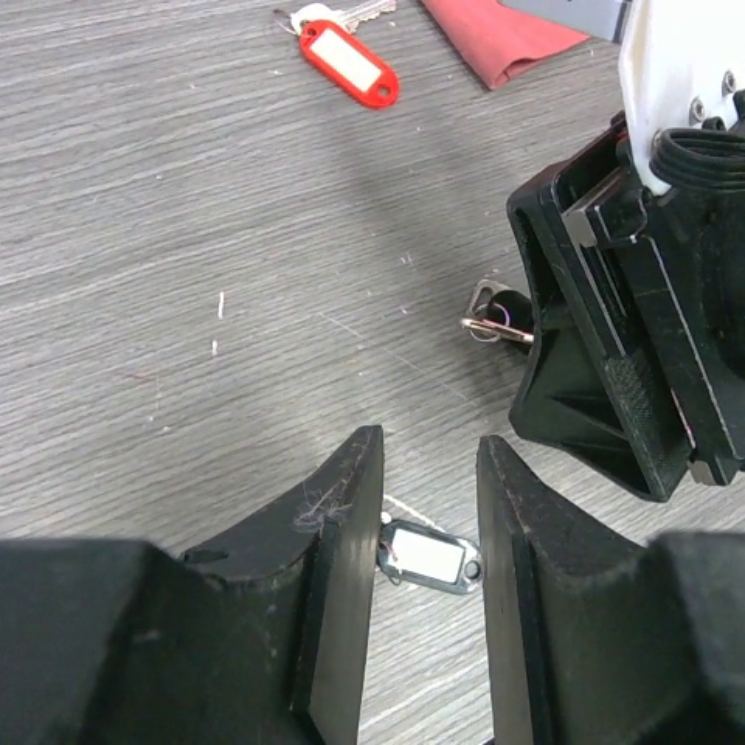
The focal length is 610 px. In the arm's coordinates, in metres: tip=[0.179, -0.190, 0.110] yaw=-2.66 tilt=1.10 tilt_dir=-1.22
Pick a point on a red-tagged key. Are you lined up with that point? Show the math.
Red-tagged key: pixel (340, 58)
Where the gripper would land if lowered vertically: (365, 466)
Gap right in the image ≈ -0.018 m
Gap up in the image ≈ 0.175 m
Image right, in the arm's axes = (cos(yaw), sin(yaw)) = (cos(-2.66), sin(-2.66)) = (-0.886, -0.463)
Image up, in the arm's axes = (-sin(yaw), cos(yaw)) = (0.463, -0.886)
Move = gap right × image right + gap up × image up = -0.018 × (-0.886, -0.463) + 0.175 × (0.463, -0.886) = (0.097, -0.147) m
Goal = tip + move = (0.179, -0.190) + (0.097, -0.147) = (0.276, -0.337) m
Length of the move = √(0.097² + (-0.147)²) = 0.176 m
Lined up (within 0.02 m)? 0.176 ≥ 0.02, so no
